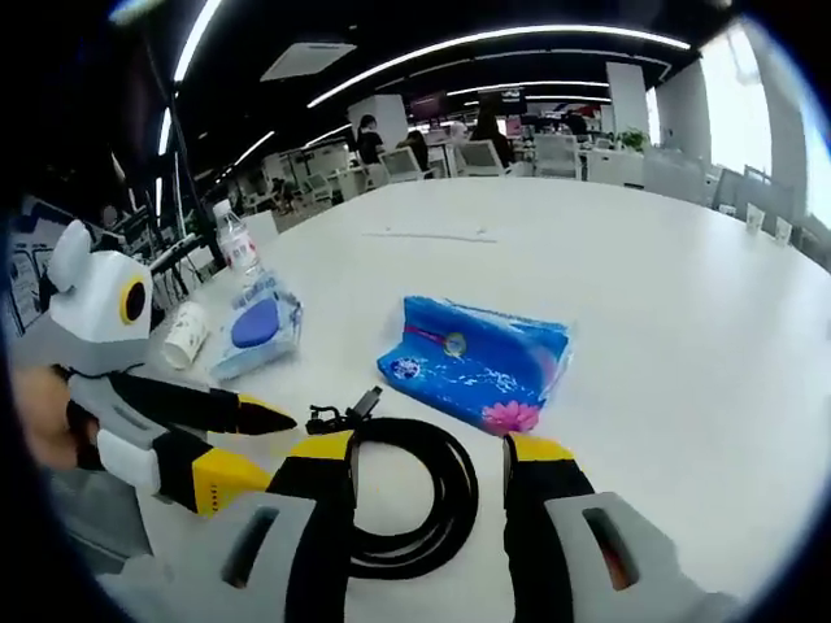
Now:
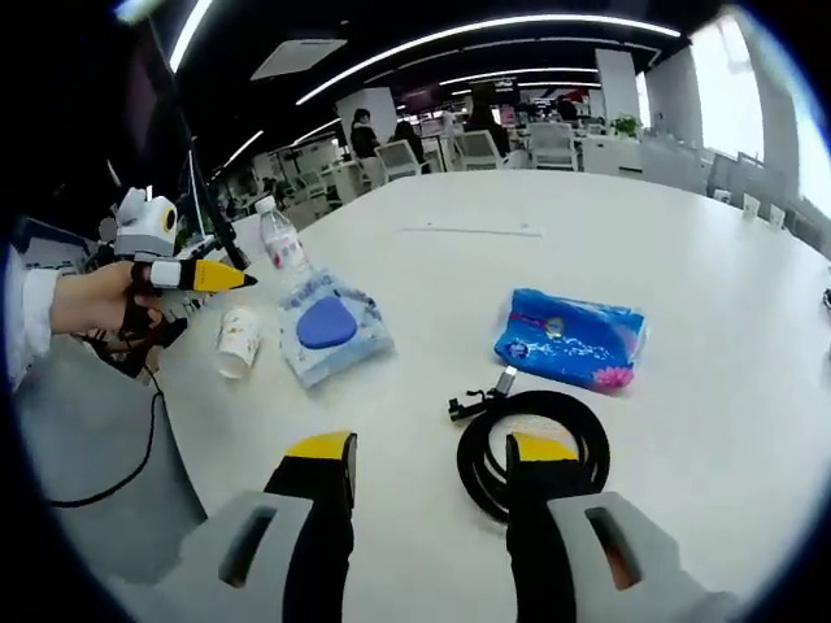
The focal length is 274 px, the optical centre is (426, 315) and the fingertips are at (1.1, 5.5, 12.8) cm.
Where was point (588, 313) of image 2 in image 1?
[497, 329]
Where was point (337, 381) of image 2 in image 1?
[246, 380]
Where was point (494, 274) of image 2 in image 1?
[430, 280]
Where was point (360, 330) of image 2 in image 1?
[278, 332]
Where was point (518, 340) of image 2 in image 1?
[410, 357]
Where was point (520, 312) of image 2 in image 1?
[415, 324]
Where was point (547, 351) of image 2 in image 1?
[439, 373]
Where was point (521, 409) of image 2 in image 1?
[380, 437]
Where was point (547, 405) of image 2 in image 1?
[409, 437]
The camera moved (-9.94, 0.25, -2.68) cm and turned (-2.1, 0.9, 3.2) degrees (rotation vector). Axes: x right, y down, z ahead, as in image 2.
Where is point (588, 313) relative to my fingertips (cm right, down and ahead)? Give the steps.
Same point in image 1: (497, 329)
Lens distortion: too large to triangulate
Depth ≈ 21.8 cm
Right of the camera ≈ 14.7 cm
Down from the camera ≈ -0.2 cm
From the fingertips = (right, down, depth) - fingertips = (14.7, -0.2, 21.8) - (1.1, 5.5, 12.8) = (13.6, -5.7, 9.0) cm
Between the fingers? no
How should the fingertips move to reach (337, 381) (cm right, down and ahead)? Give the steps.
Same point in image 1: (246, 380)
Lens distortion: too large to triangulate
Depth ≈ 26.2 cm
Right of the camera ≈ -9.1 cm
Down from the camera ≈ 6.6 cm
From the fingertips = (right, down, depth) - fingertips = (-9.1, 6.6, 26.2) - (1.1, 5.5, 12.8) = (-10.2, 1.1, 13.4) cm
Between the fingers? no
